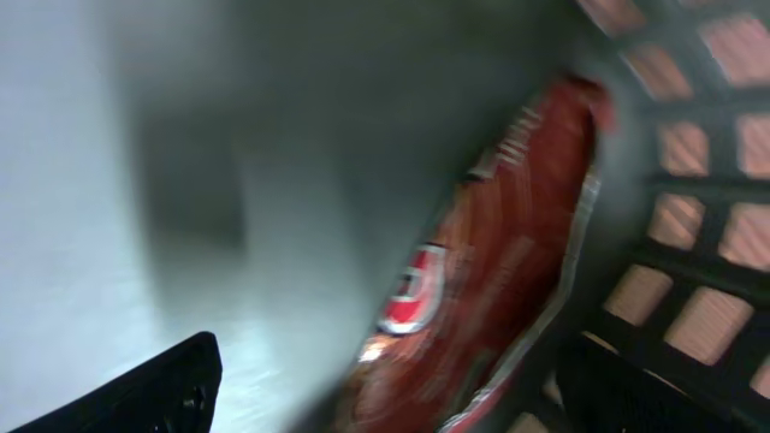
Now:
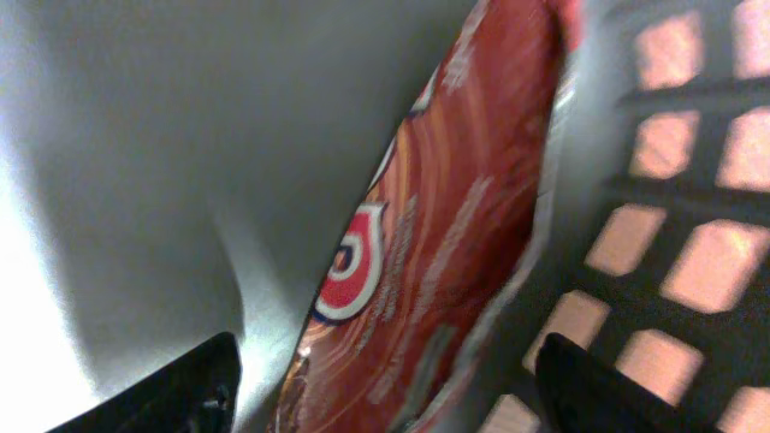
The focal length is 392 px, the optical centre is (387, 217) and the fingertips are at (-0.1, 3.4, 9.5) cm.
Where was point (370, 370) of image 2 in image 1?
[422, 376]
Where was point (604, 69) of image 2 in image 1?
[634, 150]
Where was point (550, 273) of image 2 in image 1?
[573, 314]
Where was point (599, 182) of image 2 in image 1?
[620, 242]
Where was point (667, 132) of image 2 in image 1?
[681, 210]
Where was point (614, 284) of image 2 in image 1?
[625, 328]
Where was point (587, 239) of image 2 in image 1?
[606, 288]
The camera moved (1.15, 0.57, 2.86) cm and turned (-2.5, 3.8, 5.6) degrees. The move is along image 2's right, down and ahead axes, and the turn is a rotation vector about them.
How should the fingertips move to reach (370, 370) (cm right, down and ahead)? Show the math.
Match in image 1: (422, 376)
Lens distortion: small
Corrected for the turn = (422, 376) rotated by (2.5, -3.8, -5.6) degrees = (410, 353)
Shift in x = 410 − 370 = 40 px
Pixels from centre = 410 − 387 = 23 px
Depth = (focal length × move right − pixels from centre × move ahead) / shift = (392 × 1.15 − 23 × 2.86) / 40 = (450.8 − 65.78) / 40 = 385.02 / 40 = 9.6 cm
Right of the camera = (x − centre x) × depth / focal length = (370 − 387) × 9.6 / 392 = -0.4 cm
Down from the camera = (y − centre y) × depth / focal length = (370 − 217) × 9.6 / 392 = 3.7 cm
From the fingertips = (right, down, depth) − fingertips = (-0.4, 3.7, 9.6) − (-0.1, 3.4, 9.5) = (-0.3, 0.3, 0.1) cm
Is that point where the fingertips would close? yes
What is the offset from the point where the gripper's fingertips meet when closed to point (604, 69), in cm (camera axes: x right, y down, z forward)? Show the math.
Match in image 1: (634, 150)
Lens distortion: small
Corrected for the turn = (634, 150) rotated by (2.5, -3.8, -5.6) degrees = (593, 113)
Shift in y = 113 − 69 = 44 px
Pixels from centre = 113 − 217 = -104 px
Depth = (focal length × move down − pixels from centre × move ahead) / shift = (392 × 0.57 − (-104) × 2.86) / 44 = (223.44 − (-297.44)) / 44 = 520.88 / 44 = 11.8 cm
Right of the camera = (x − centre x) × depth / focal length = (604 − 387) × 11.8 / 392 = 6.5 cm
Down from the camera = (y − centre y) × depth / focal length = (69 − 217) × 11.8 / 392 = -4.5 cm
From the fingertips = (right, down, depth) − fingertips = (6.5, -4.5, 11.8) − (-0.1, 3.4, 9.5) = (6.6, -7.9, 2.3) cm
Is that point where the fingertips would close? no
